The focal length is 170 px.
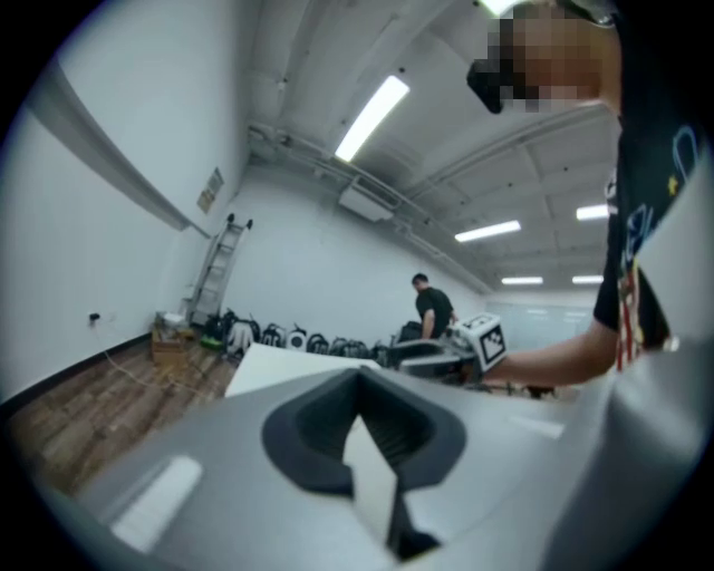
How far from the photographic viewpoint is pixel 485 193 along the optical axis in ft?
8.20

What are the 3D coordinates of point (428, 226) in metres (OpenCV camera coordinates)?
(1.809, -1.500, 4.023)

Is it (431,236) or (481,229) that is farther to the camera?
(431,236)

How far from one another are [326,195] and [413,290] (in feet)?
9.66

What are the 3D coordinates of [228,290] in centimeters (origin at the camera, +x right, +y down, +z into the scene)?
(-203.6, 8.7, 223.8)

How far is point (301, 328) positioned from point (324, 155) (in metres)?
2.89

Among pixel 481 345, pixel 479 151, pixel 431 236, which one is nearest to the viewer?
pixel 481 345

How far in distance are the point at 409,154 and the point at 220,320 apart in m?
3.68

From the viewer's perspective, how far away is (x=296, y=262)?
2784 millimetres

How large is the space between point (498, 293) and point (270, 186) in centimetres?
740.5

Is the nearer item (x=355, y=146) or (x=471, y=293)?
(x=355, y=146)

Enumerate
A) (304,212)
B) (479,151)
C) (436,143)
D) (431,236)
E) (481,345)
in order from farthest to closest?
(431,236), (304,212), (436,143), (479,151), (481,345)

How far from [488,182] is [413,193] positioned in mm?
1383

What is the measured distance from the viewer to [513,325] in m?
4.21

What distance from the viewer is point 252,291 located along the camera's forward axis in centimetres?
242.4

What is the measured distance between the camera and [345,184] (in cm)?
300.6

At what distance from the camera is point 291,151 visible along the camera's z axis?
207.9 cm

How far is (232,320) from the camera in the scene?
2.12 m

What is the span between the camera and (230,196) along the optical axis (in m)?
2.18

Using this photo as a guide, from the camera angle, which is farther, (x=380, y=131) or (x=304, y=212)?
(x=304, y=212)

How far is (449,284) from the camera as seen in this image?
189.45 inches

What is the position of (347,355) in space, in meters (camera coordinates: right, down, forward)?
(-0.175, 1.097, 2.500)

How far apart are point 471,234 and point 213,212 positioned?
167.76 inches
